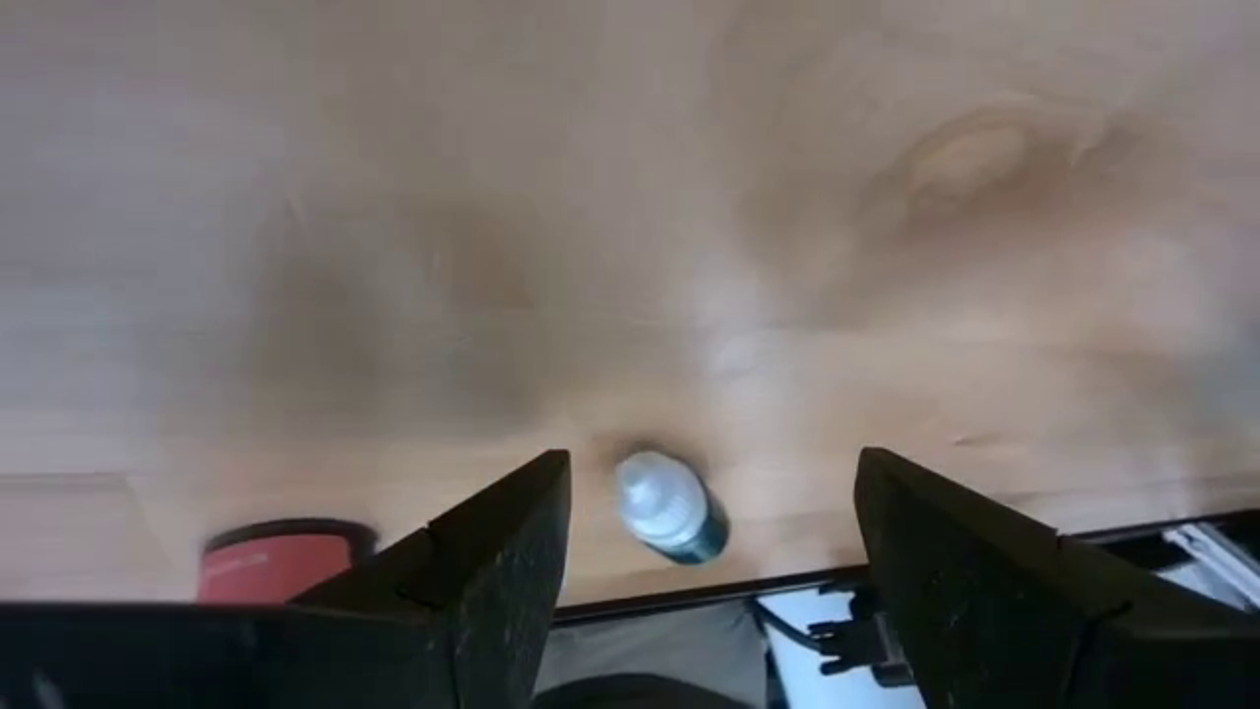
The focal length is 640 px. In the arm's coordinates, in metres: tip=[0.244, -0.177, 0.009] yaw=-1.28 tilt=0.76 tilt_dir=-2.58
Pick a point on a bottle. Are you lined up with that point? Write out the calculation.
Bottle: at (672, 511)
Spot straight below the gripper: (671, 399)
Error right in the image ≈ -0.004 m
Error up in the image ≈ -0.020 m
Image right, in the arm's axes = (cos(yaw), sin(yaw)) = (cos(-1.28), sin(-1.28)) = (0.287, -0.958)
Image up, in the arm's axes = (-sin(yaw), cos(yaw)) = (0.958, 0.287)
Move = error right × image right + error up × image up = -0.004 × (0.287, -0.958) + (-0.020) × (0.958, 0.287) = (-0.020, -0.002) m
Goal = tip + move = (0.244, -0.177) + (-0.020, -0.002) = (0.224, -0.179) m
Length of the move = √((-0.020)² + (-0.002)²) = 0.02010 m
Lined up (within 0.02 m)? 0.02010 ≥ 0.02, so no
